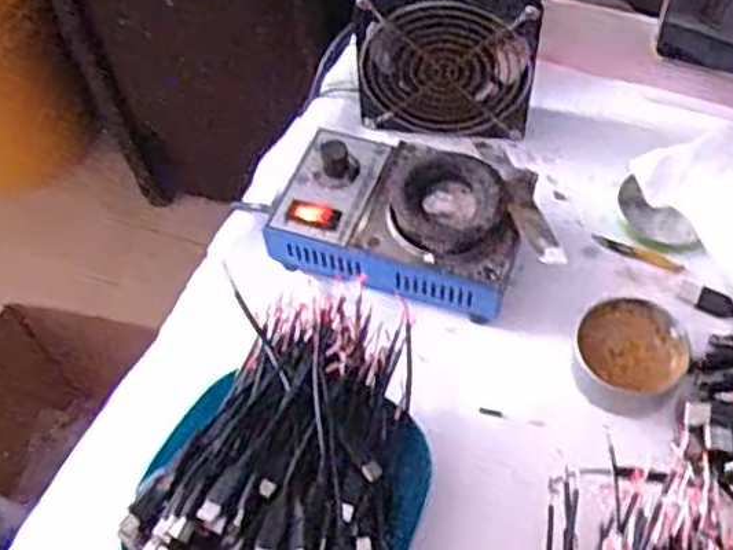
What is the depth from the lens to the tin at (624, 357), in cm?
47.5
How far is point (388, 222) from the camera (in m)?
0.49
